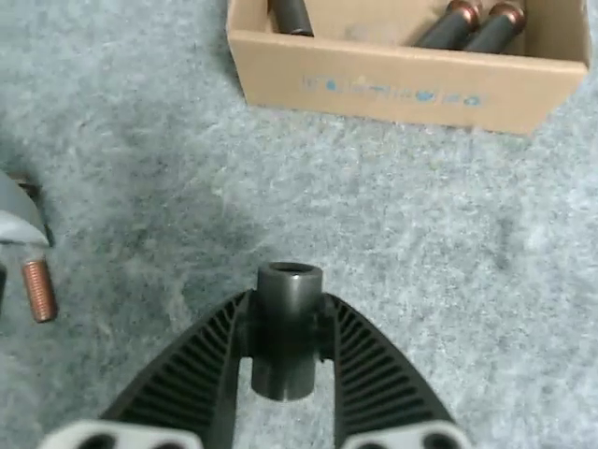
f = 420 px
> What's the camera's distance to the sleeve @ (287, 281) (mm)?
111mm
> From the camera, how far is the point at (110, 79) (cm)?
23.1cm
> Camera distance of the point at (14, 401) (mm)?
182mm
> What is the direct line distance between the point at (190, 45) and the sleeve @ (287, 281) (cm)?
18.3cm
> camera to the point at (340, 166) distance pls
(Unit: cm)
21.4cm
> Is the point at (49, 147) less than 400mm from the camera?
yes
